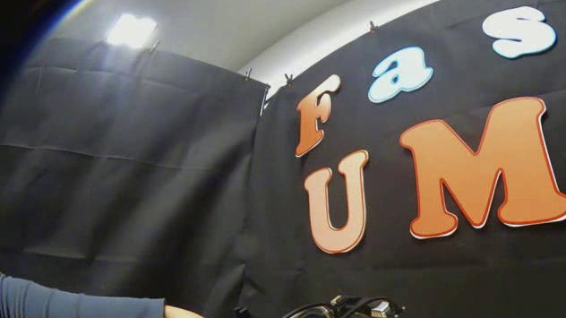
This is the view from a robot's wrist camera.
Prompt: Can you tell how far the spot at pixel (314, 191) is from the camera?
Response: Its depth is about 908 mm.

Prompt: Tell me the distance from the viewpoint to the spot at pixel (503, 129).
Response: Depth: 441 mm.

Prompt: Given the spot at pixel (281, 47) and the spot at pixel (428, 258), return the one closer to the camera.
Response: The spot at pixel (428, 258), I think.

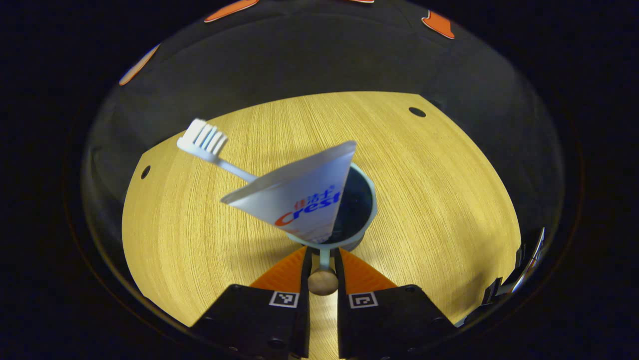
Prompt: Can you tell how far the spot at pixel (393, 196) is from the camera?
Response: Its depth is about 236 mm.

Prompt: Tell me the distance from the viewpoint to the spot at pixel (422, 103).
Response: Depth: 399 mm.

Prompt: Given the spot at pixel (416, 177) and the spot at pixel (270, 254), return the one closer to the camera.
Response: The spot at pixel (270, 254), I think.

